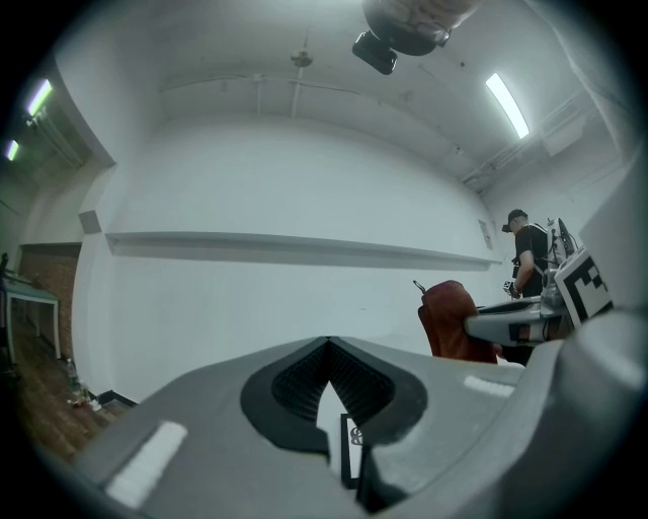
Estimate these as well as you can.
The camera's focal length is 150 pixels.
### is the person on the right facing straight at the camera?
no, they're turned away

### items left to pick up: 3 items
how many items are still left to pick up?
there are 3 items left to pick up.

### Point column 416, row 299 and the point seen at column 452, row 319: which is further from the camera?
point column 416, row 299

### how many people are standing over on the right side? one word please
one

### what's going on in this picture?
a wide fisheye view over a grey gripper shows a mostly bare white room, with a person in a black cap and a reddish-brown object held up on the right.

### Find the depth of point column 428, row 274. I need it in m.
1.36

